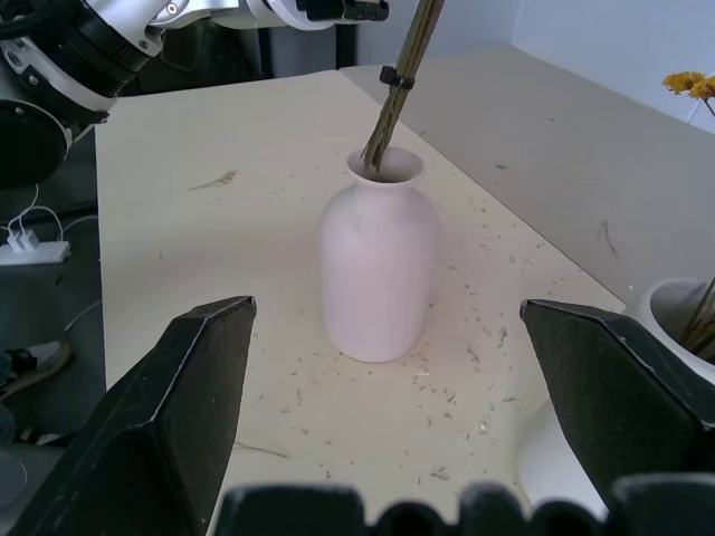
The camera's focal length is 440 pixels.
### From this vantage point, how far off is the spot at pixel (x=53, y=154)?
about 271 millimeters

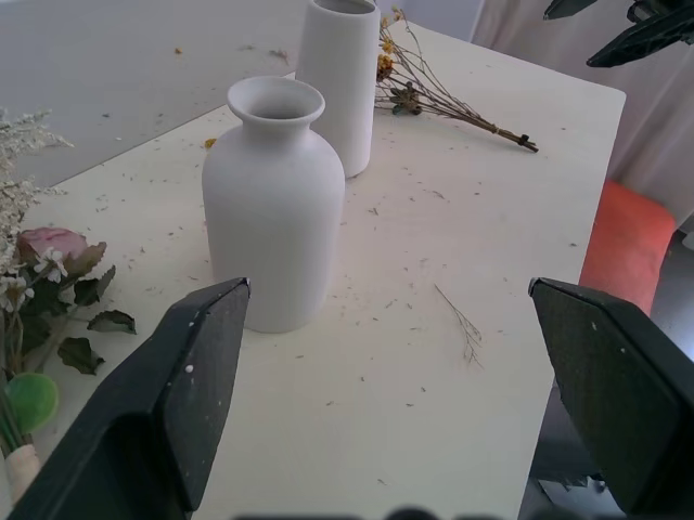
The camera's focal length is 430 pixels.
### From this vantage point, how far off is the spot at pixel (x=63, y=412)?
about 224 millimeters

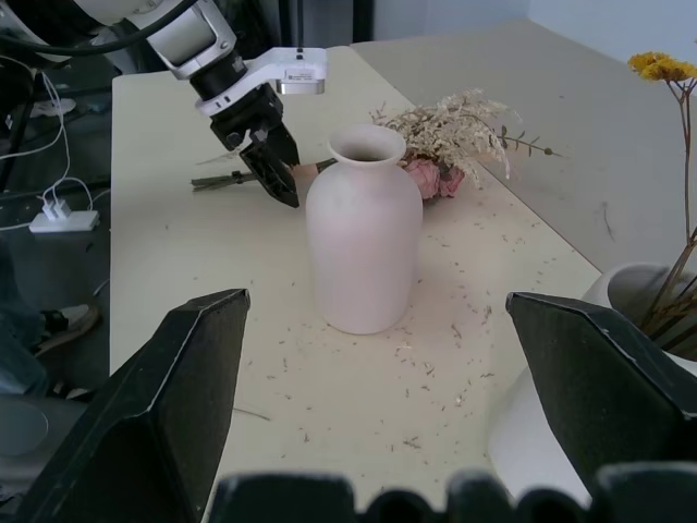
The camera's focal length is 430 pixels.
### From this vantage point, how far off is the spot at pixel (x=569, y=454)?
about 81 millimeters

